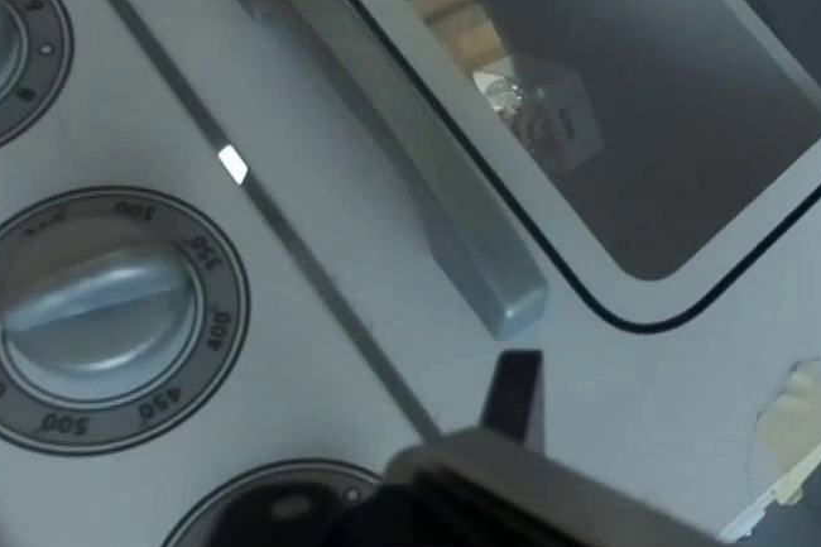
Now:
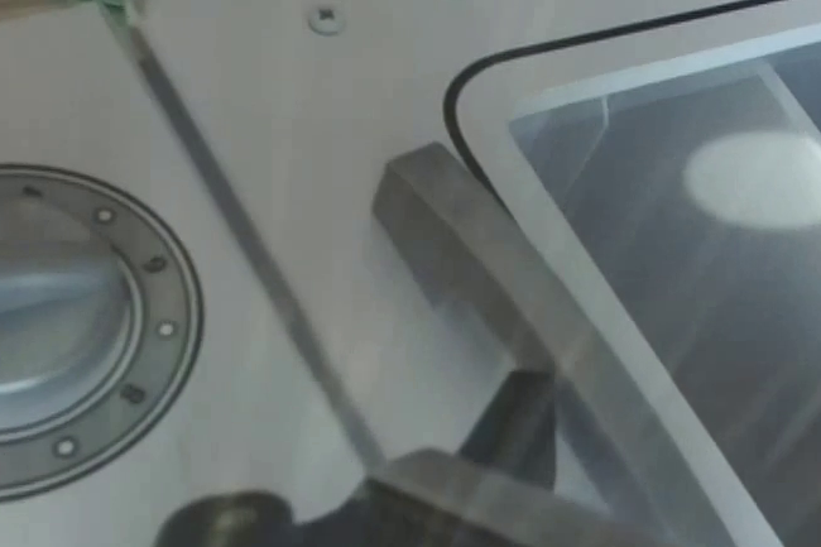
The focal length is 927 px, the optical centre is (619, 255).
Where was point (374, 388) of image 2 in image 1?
[210, 81]
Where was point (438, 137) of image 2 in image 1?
out of view
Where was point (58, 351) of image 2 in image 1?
out of view
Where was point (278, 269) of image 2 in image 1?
[130, 2]
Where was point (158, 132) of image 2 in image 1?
out of view
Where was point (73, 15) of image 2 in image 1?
out of view
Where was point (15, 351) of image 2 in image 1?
out of view
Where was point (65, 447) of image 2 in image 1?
out of view
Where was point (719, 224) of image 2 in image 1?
out of view
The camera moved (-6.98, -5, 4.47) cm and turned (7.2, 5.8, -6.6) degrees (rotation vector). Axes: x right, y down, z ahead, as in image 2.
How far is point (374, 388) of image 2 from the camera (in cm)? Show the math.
Same point in image 1: (210, 81)
Lens distortion: small
Without the rotation = (210, 81) rotated by (-7.2, -5.8, 6.6) degrees = (119, 141)
Shift in x = 119 - 374 = -255 px
Pixels from centre = 119 - 619 = -500 px
Depth = (focal length · move right - pixels from centre · move ahead) / shift = (927 · (-6.98) - (-500) · 4.47) / (-255) = (-6470.46 - (-2235)) / (-255) = -4235.46 / (-255) = 16.6 cm
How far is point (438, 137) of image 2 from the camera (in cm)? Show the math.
Same point in image 1: out of view, so can't triangulate
Depth by eye ≈ 19.5 cm
